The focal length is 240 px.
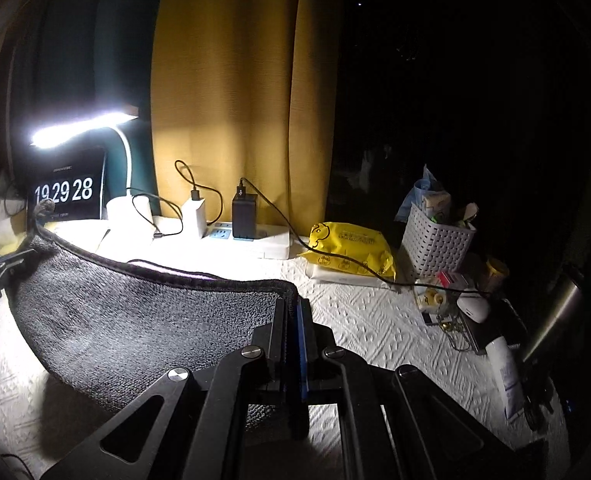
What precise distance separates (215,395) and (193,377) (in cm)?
1.6

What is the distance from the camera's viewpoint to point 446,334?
0.266 metres

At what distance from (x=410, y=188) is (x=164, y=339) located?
0.436 meters

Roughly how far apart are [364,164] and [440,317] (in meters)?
0.277

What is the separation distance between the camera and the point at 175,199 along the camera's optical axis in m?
0.424

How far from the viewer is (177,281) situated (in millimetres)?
152

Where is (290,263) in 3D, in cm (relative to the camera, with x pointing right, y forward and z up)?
(-0.8, 38.3, -3.8)

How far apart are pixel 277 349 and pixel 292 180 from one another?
342 mm

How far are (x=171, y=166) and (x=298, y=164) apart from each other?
23.7 cm

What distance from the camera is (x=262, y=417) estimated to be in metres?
0.088

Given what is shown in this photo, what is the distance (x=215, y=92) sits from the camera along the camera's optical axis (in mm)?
302

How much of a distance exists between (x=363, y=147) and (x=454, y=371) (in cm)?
36.4

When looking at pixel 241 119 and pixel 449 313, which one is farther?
pixel 241 119

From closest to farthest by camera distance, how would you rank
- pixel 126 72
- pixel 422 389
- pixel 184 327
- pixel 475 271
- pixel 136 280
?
pixel 422 389, pixel 184 327, pixel 136 280, pixel 126 72, pixel 475 271

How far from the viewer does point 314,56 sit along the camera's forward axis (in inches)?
9.86

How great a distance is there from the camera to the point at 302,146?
34.9cm

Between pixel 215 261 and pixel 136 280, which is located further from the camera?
pixel 215 261

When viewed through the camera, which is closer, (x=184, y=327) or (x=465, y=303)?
(x=184, y=327)

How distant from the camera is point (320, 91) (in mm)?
289

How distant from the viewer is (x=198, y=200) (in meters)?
0.364

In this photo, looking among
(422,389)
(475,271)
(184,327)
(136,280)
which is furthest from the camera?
(475,271)

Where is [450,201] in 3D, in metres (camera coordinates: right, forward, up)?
(0.245, 0.314, 0.062)

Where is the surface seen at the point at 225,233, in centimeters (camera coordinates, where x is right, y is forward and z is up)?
(-11.9, 39.5, 1.1)
